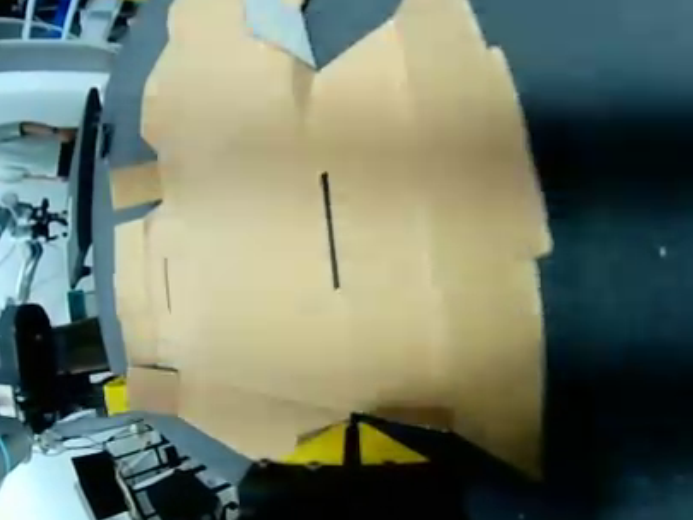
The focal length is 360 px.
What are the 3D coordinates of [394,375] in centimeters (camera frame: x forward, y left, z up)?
(11.2, -1.6, -3.8)

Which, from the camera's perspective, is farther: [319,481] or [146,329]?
[146,329]

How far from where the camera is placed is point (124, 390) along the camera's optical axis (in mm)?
231

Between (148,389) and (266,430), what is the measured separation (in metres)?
0.135

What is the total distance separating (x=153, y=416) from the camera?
0.361 metres

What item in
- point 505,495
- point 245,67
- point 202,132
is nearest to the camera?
point 505,495

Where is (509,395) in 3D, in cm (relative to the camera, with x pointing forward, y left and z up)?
(8.7, -4.5, -3.7)

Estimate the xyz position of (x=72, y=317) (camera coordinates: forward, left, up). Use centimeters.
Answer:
(204.6, 201.5, -37.6)

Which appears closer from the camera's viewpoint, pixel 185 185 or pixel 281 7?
pixel 281 7

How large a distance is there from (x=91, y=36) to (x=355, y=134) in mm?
3639

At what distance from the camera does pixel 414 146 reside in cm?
10.5

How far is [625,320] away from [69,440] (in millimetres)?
1961

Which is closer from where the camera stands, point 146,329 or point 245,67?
point 245,67

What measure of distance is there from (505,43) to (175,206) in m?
0.237

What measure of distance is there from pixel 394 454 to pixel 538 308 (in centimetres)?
5.3

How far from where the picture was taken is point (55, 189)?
227.3 centimetres

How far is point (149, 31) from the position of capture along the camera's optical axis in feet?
1.201

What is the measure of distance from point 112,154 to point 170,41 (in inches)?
10.98

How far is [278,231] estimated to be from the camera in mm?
154

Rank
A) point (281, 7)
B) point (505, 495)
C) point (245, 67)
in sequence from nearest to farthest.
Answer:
point (505, 495) → point (281, 7) → point (245, 67)

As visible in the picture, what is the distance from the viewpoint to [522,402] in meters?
0.084

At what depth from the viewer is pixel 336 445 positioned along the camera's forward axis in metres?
0.087

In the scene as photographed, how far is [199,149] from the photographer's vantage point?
0.212 metres
